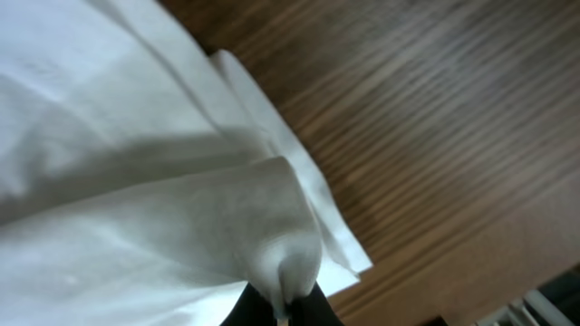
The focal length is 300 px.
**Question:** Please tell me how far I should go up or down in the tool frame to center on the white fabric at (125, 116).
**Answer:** Up by 4.6 centimetres.

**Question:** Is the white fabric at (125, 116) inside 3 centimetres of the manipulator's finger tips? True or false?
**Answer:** False.

